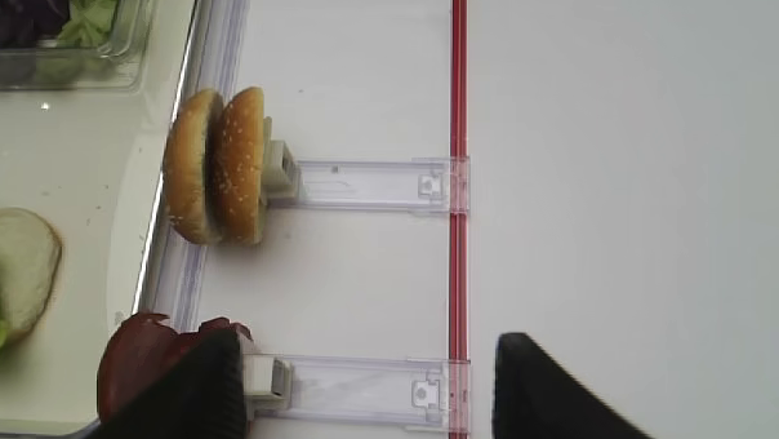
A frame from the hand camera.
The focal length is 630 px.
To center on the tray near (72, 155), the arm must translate left.
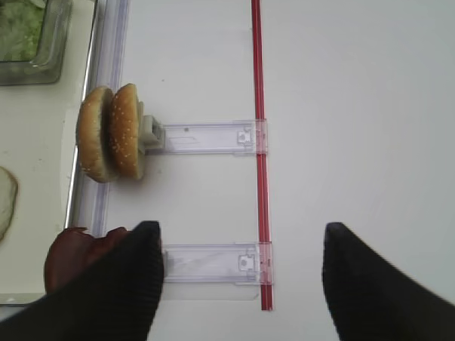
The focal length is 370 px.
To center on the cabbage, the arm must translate left.
